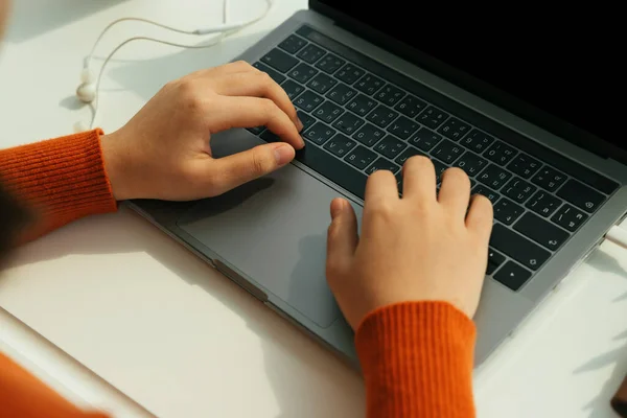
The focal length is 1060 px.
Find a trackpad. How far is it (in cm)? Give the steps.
Position in the image: (274, 237)
Opposite edges: (213, 145), (339, 315)
Size in pixels = sqrt((339 - 213)**2 + (315 - 145)**2) = 212 px
Real size ~ 13.2 cm
Depth = focal length * real size / size in pixels = 1060 * 13.2 / 212 = 66.0 cm
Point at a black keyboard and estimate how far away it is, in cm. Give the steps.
Position in the image: (440, 132)
Opposite edges: (261, 60), (578, 226)
Size in pixels = sqrt((578 - 261)**2 + (226 - 60)**2) = 358 px
Real size ~ 23.8 cm
Depth = focal length * real size / size in pixels = 1060 * 23.8 / 358 = 70.5 cm
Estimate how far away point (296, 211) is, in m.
0.676
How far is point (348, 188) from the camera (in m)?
0.685
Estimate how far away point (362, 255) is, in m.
0.618
